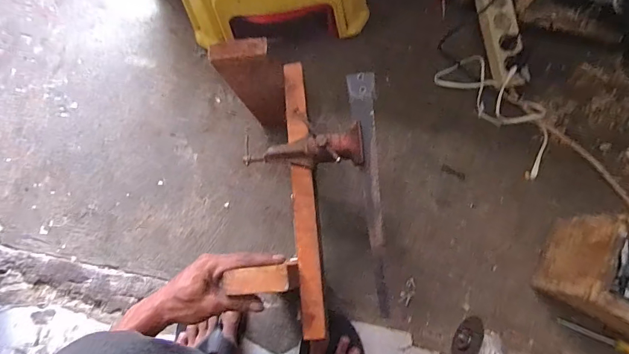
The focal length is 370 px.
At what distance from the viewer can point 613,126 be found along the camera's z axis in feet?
2.273

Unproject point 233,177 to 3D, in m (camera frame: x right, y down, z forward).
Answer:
(-0.156, -0.001, 0.731)

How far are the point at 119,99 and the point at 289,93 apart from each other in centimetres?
41.9

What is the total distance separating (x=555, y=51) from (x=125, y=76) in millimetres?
902

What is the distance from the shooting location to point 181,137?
29.85 inches

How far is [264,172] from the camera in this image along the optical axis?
28.44 inches

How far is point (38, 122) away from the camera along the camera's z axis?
0.769 m

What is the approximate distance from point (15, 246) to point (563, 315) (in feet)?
3.337

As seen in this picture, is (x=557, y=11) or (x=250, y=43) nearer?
(x=250, y=43)

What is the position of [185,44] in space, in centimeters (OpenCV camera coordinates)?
(-27.7, -28.8, 79.7)

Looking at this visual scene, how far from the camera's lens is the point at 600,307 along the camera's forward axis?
0.504 metres

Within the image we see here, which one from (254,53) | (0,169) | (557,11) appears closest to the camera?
(254,53)

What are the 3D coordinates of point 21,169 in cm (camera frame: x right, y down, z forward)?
(-56.4, -1.7, 74.7)

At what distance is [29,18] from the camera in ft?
2.734

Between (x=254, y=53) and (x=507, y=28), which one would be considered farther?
(x=507, y=28)

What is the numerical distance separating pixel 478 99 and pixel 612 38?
277 mm

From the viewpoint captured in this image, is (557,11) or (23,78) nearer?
(557,11)

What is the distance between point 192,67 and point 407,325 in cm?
66.6

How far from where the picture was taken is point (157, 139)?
2.461 ft

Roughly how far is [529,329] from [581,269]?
0.553 feet

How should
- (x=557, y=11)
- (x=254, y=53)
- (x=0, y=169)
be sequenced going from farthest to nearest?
1. (x=0, y=169)
2. (x=557, y=11)
3. (x=254, y=53)

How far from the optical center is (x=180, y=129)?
0.761 m

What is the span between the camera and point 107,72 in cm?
79.9
